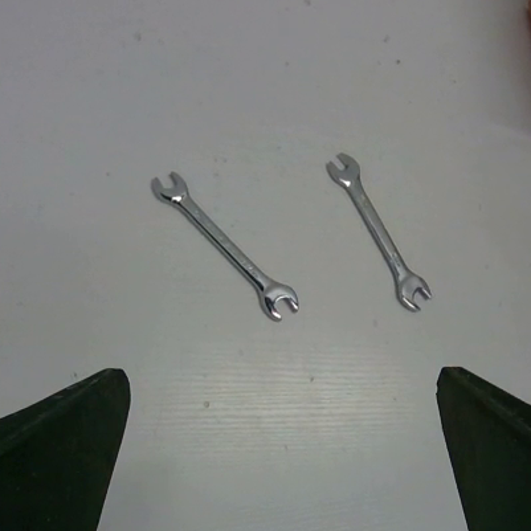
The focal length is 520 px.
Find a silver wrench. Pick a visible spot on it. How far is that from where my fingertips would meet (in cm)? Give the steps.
Where the fingertips would meet: at (281, 378), depth ≈ 14.9 cm
Silver wrench: at (411, 284), depth ≈ 43.5 cm
Ahead = object depth - fingertip depth = 43.5 - 14.9 = 28.6 cm
Right of the fingertips ≈ 9.8 cm
Down from the fingertips ≈ -4.8 cm
Distance = √(ahead² + right² + down²) = √(28.6² + 9.8² + (-4.8)²) = 30.6 cm
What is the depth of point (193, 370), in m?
0.351
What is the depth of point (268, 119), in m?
0.418
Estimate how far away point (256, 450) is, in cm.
35.5
